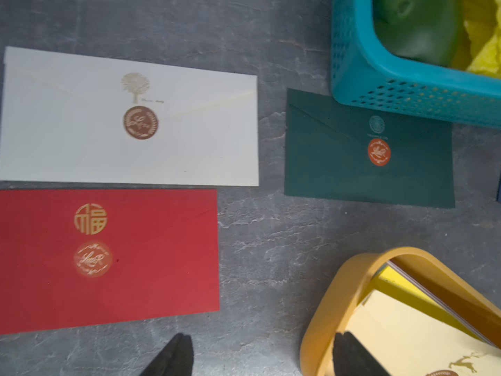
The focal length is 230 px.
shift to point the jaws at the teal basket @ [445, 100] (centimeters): right: 17.7, up: 7.5
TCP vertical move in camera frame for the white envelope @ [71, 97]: up
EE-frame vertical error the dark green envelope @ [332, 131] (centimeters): up: 4.4
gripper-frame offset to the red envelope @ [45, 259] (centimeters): left: 18.2, down: 3.5, forward: 9.6
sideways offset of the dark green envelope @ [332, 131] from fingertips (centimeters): right: 7.9
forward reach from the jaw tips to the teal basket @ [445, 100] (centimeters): 18.1
